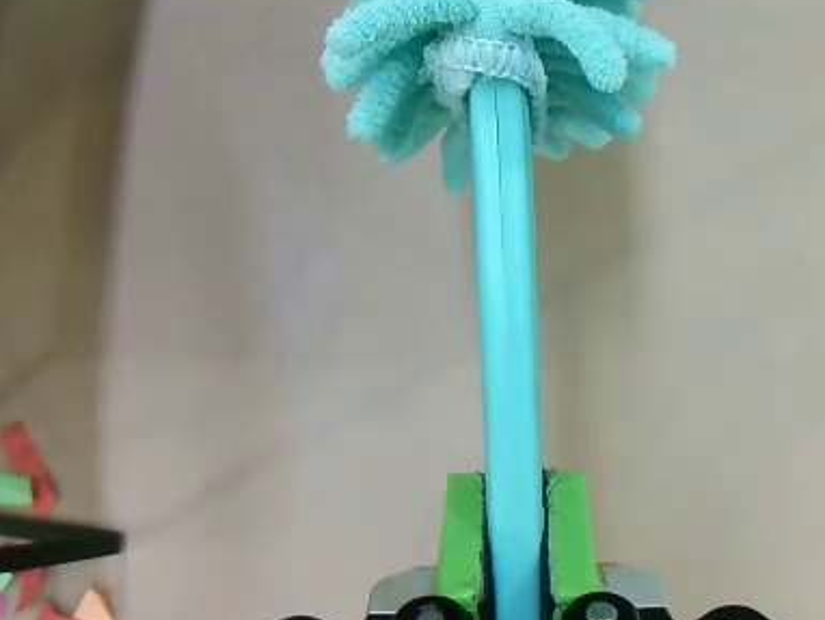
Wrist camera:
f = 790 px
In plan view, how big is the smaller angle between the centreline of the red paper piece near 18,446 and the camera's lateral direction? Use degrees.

54

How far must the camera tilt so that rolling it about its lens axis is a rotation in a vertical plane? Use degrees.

75

